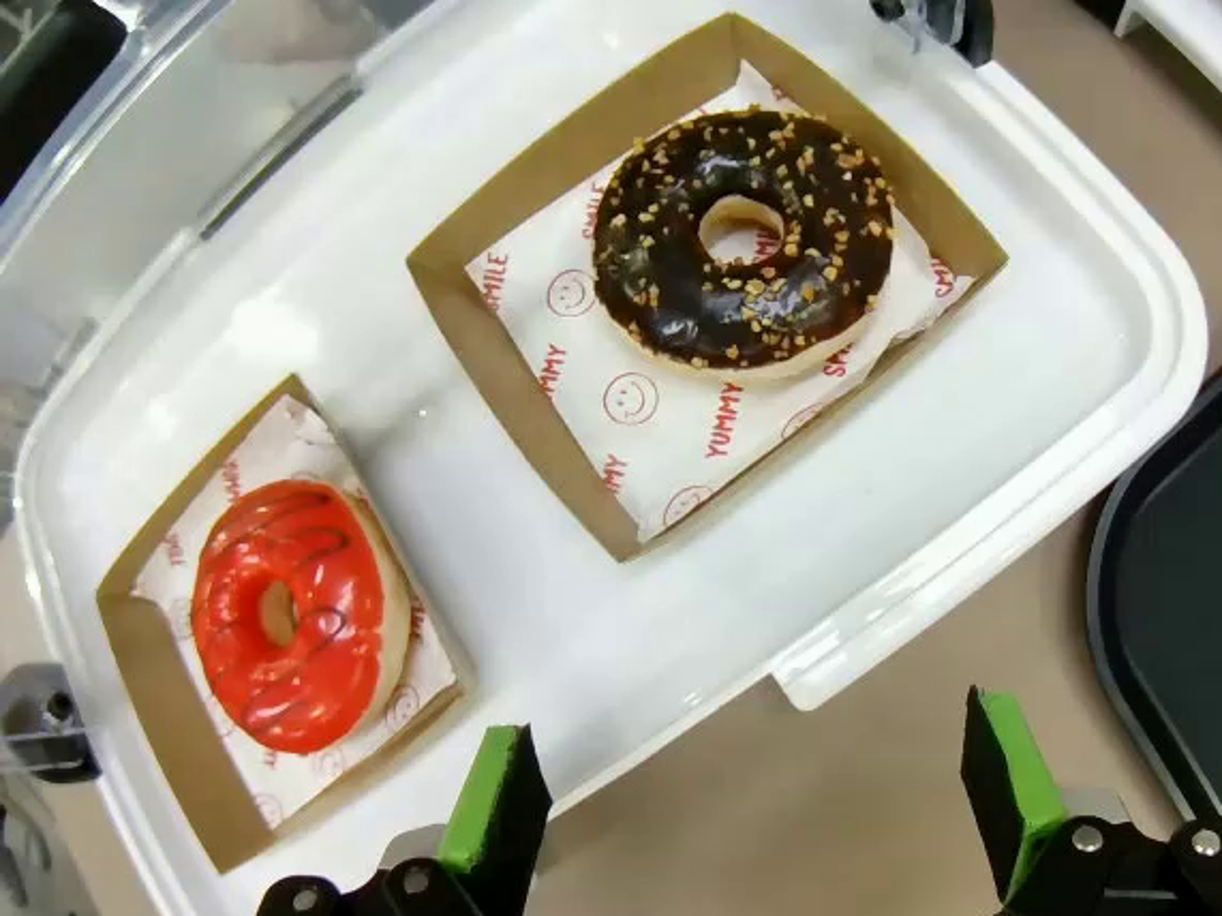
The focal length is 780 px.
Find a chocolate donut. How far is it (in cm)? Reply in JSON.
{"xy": [786, 170], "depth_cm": 21.4}
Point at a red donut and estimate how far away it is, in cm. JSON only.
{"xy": [302, 608], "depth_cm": 22.0}
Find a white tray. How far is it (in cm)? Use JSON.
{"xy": [1062, 373], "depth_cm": 21.7}
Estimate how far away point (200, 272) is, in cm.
29.7
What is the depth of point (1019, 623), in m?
0.218
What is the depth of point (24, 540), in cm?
28.7
